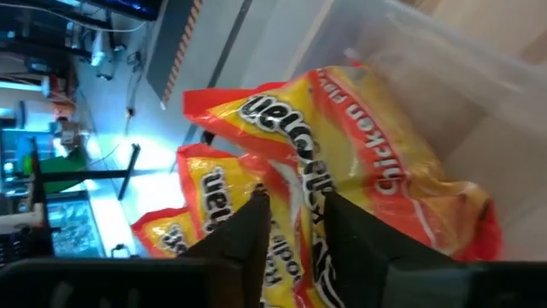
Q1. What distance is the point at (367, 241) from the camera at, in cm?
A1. 6.8 cm.

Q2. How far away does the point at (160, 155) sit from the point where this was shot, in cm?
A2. 230.7 cm.

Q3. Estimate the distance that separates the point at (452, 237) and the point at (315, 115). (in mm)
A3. 68 mm.

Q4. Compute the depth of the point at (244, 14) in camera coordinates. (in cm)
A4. 154.8 cm.

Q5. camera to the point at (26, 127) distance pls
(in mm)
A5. 3930 mm.

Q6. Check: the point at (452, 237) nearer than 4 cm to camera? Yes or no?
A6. No.

